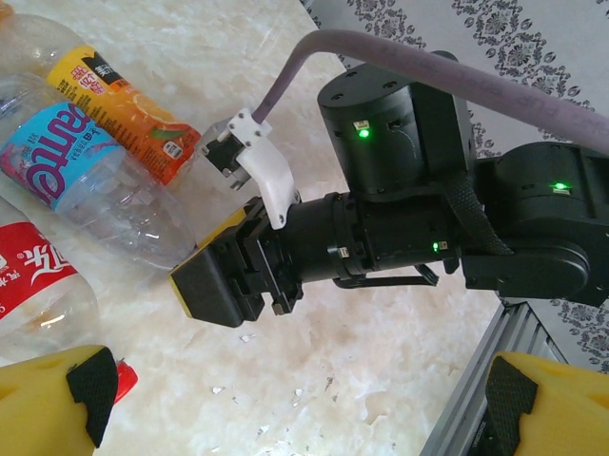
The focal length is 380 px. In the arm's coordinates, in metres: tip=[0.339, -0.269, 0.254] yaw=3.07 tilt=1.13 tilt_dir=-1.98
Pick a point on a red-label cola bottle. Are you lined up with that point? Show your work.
Red-label cola bottle: pixel (33, 285)
Where the gripper would land if it went straight down: (107, 428)
Offset right in the image ≈ -0.070 m
Offset up in the image ≈ 0.066 m
Image right, in the arm's axes = (cos(yaw), sin(yaw)) = (cos(3.07), sin(3.07)) = (-0.997, 0.072)
Image up, in the arm's axes = (-sin(yaw), cos(yaw)) = (-0.072, -0.997)
Move = offset right × image right + offset up × image up = -0.070 × (-0.997, 0.072) + 0.066 × (-0.072, -0.997) = (0.065, -0.071) m
Goal = tip + move = (0.339, -0.269) + (0.065, -0.071) = (0.404, -0.340) m
Distance to move = √(0.065² + (-0.071)²) = 0.096 m
Lined up (within 0.02 m)? 0.096 ≥ 0.02, so no
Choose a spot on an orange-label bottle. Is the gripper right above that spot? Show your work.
Orange-label bottle: pixel (125, 114)
Where the gripper would land if it went straight down: (107, 428)
Offset right in the image ≈ -0.057 m (as if seen from straight overhead; perspective puts the point's pixel right of the landing spot)
Offset up in the image ≈ 0.221 m
Image right, in the arm's axes = (cos(yaw), sin(yaw)) = (cos(3.07), sin(3.07)) = (-0.997, 0.072)
Image up, in the arm's axes = (-sin(yaw), cos(yaw)) = (-0.072, -0.997)
Move = offset right × image right + offset up × image up = -0.057 × (-0.997, 0.072) + 0.221 × (-0.072, -0.997) = (0.041, -0.224) m
Goal = tip + move = (0.339, -0.269) + (0.041, -0.224) = (0.380, -0.493) m
Distance to move = √(0.041² + (-0.224)²) = 0.228 m
Lined up (within 0.02 m)? 0.228 ≥ 0.02, so no
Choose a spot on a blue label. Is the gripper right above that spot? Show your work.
Blue label: pixel (67, 165)
Where the gripper would land if it went straight down: (107, 428)
Offset right in the image ≈ -0.079 m
Offset up in the image ≈ 0.150 m
Image right, in the arm's axes = (cos(yaw), sin(yaw)) = (cos(3.07), sin(3.07)) = (-0.997, 0.072)
Image up, in the arm's axes = (-sin(yaw), cos(yaw)) = (-0.072, -0.997)
Move = offset right × image right + offset up × image up = -0.079 × (-0.997, 0.072) + 0.150 × (-0.072, -0.997) = (0.068, -0.155) m
Goal = tip + move = (0.339, -0.269) + (0.068, -0.155) = (0.407, -0.424) m
Distance to move = √(0.068² + (-0.155)²) = 0.169 m
Lined up (within 0.02 m)? 0.169 ≥ 0.02, so no
